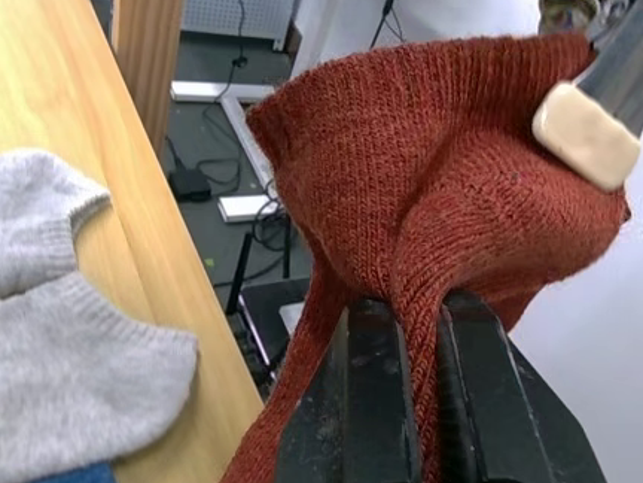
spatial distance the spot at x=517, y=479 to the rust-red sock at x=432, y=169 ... 5.4cm
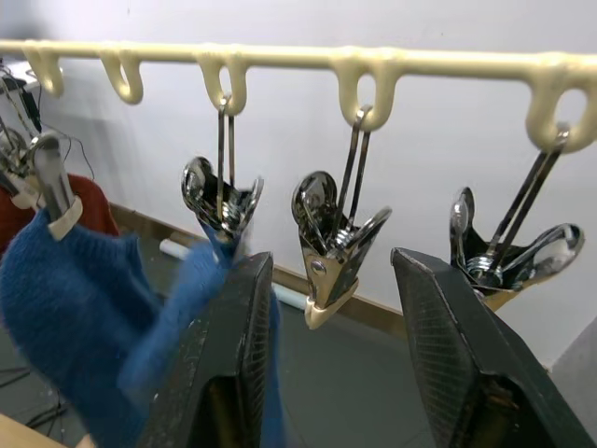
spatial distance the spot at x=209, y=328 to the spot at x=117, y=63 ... 16.4cm
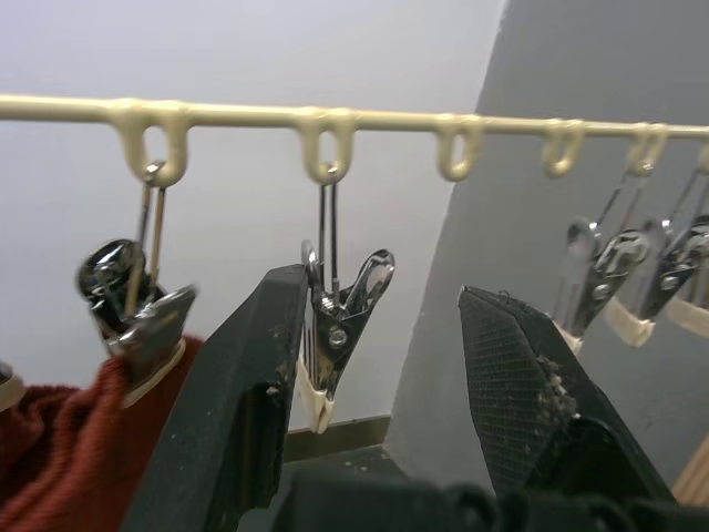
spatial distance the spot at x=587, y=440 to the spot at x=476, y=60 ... 80.2cm
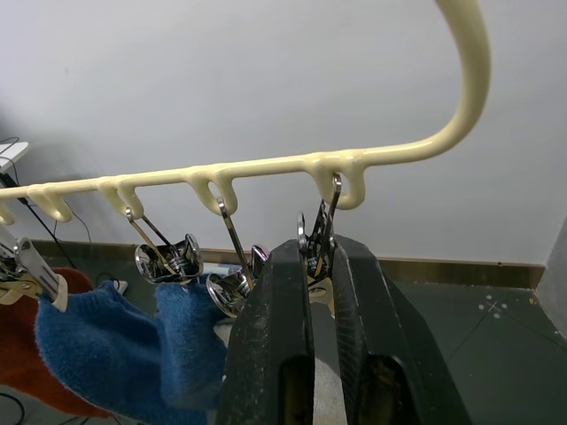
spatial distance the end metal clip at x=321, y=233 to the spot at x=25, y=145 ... 109.0cm
